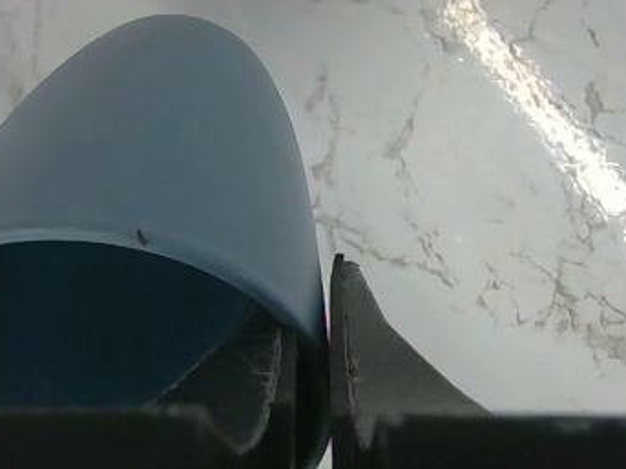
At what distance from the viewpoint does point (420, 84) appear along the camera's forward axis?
24.0cm

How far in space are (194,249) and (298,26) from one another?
0.156m

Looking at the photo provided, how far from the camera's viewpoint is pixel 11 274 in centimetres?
15.1

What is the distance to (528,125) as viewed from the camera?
0.241 m

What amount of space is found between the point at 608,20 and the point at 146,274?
0.547ft

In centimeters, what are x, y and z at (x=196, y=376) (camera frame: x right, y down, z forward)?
(-1.4, 1.7, 8.9)

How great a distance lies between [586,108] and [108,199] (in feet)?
0.612

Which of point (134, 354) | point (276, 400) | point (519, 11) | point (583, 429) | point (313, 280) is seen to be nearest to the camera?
point (583, 429)

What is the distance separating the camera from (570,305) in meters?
0.264

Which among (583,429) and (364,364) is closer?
(583,429)

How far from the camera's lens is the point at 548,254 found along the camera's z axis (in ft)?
0.845

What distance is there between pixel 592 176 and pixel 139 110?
0.176 m

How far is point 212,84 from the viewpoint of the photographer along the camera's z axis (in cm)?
14.7

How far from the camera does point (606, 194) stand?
24.7 cm

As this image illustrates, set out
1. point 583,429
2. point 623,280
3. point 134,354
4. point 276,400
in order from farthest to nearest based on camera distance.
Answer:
1. point 623,280
2. point 134,354
3. point 276,400
4. point 583,429

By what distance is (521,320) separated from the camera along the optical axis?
26.8 cm

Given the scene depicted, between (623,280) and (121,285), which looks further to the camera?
(623,280)

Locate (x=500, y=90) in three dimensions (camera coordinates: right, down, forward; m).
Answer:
(0.064, -0.049, 0.238)

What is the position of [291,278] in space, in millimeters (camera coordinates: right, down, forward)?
(-3, 7, 112)

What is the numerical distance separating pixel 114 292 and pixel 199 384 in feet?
0.281

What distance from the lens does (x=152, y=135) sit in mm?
117
